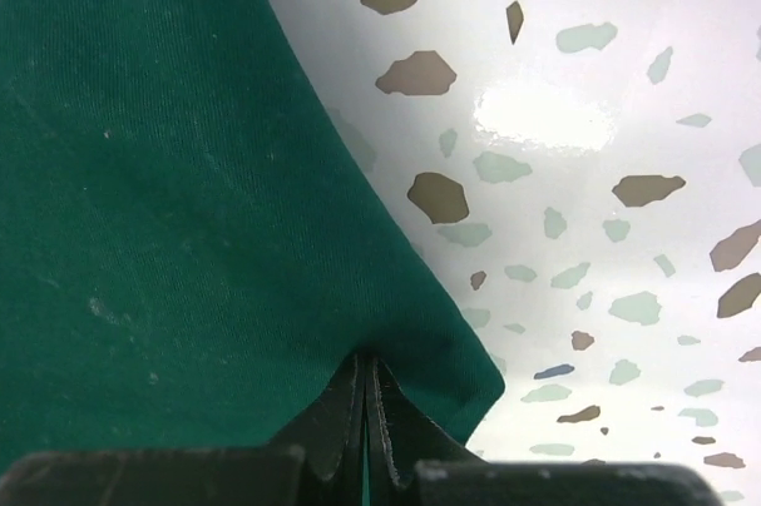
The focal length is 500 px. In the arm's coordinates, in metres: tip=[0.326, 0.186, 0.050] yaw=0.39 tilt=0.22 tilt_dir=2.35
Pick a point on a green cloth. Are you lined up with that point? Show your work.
Green cloth: pixel (179, 249)
Spot straight below the gripper: (368, 341)
Gap right in the image ≈ -0.062 m
Gap up in the image ≈ 0.022 m
Image right, in the arm's axes = (cos(yaw), sin(yaw)) = (cos(0.39), sin(0.39)) = (0.925, 0.380)
Image up, in the arm's axes = (-sin(yaw), cos(yaw)) = (-0.380, 0.925)
Move = gap right × image right + gap up × image up = -0.062 × (0.925, 0.380) + 0.022 × (-0.380, 0.925) = (-0.066, -0.003) m
New position = tip + move = (0.326, 0.186) + (-0.066, -0.003) = (0.260, 0.183) m
Distance to move = √((-0.066)² + (-0.003)²) = 0.066 m
Lined up (within 0.02 m)? 0.066 ≥ 0.02, so no
